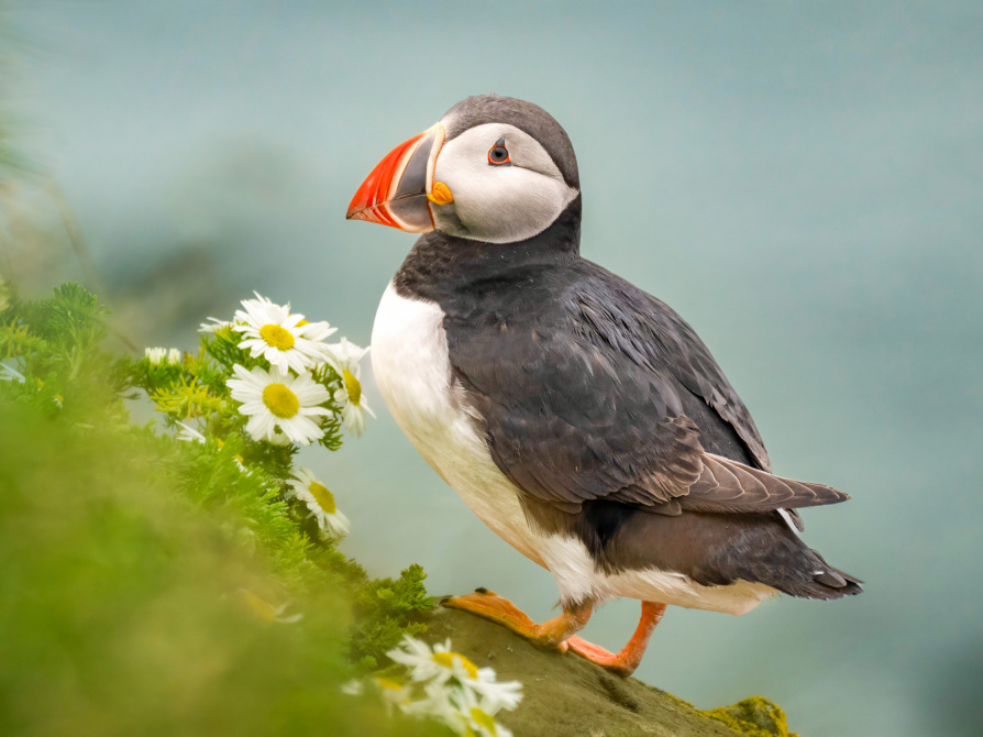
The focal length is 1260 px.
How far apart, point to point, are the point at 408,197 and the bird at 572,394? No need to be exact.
The Euclidean distance from the point at 408,197 to the bird at 572,394 measures 93 mm.
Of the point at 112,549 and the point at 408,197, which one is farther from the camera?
Given the point at 408,197 and the point at 112,549, the farther one from the lens is the point at 408,197.
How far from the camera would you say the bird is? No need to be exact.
The bird appears at a camera distance of 415 mm.
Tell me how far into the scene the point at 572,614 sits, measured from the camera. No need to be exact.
The distance between the lens and the point at 572,614 is 443 mm.
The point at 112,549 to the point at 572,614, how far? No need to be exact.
The direct distance between the point at 112,549 and the point at 572,614 works out to 259 mm.
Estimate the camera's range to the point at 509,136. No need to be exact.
The point at 509,136 has a depth from the camera of 438 mm.
